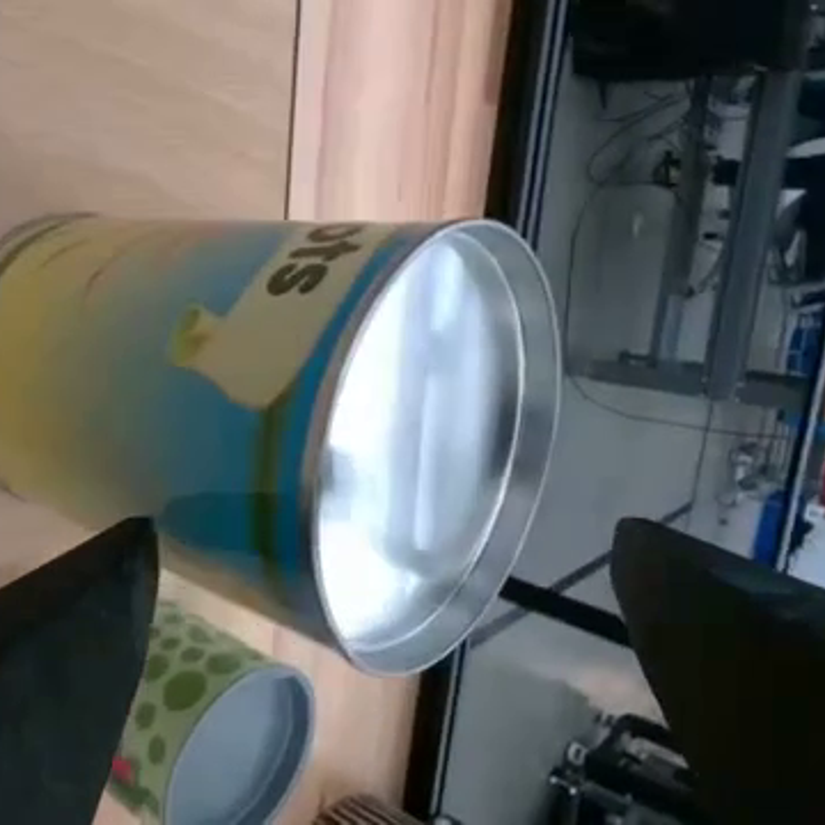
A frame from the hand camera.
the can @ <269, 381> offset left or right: Left by 1.8 cm
